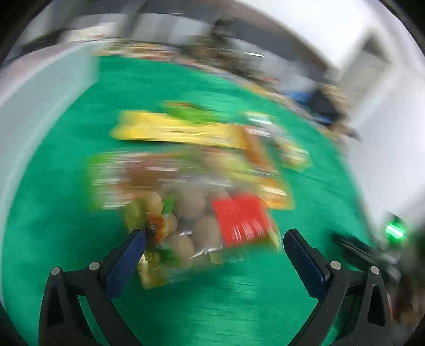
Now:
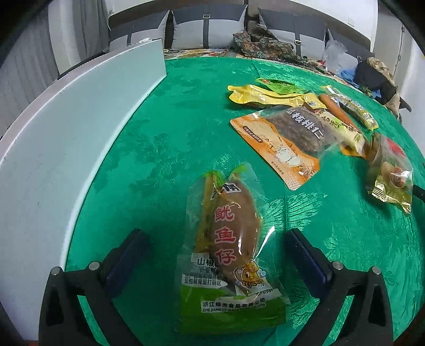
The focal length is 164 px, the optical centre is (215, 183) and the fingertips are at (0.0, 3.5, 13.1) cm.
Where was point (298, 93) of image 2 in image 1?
[212, 127]
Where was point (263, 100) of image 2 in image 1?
[155, 136]
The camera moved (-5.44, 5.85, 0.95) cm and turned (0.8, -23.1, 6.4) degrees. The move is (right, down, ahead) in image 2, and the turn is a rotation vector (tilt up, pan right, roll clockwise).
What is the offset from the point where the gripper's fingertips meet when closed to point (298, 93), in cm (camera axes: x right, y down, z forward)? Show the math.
Same point in image 1: (212, 127)
Lens distortion: too large to triangulate
Depth by eye ≈ 21.1 cm
Right of the camera ≈ 13.6 cm
Down from the camera ≈ -14.4 cm
From the fingertips = (right, down, depth) - fingertips = (13.6, -14.4, 21.1) - (0.0, 3.5, 13.1) = (13.6, -17.9, 8.0) cm
Between the fingers? no
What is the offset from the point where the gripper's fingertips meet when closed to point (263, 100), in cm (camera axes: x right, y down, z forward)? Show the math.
Same point in image 1: (155, 136)
Lens distortion: too large to triangulate
Depth by eye ≈ 20.0 cm
Right of the camera ≈ 6.7 cm
Down from the camera ≈ -11.5 cm
From the fingertips = (right, down, depth) - fingertips = (6.7, -11.5, 20.0) - (0.0, 3.5, 13.1) = (6.7, -15.0, 6.9) cm
Between the fingers? no
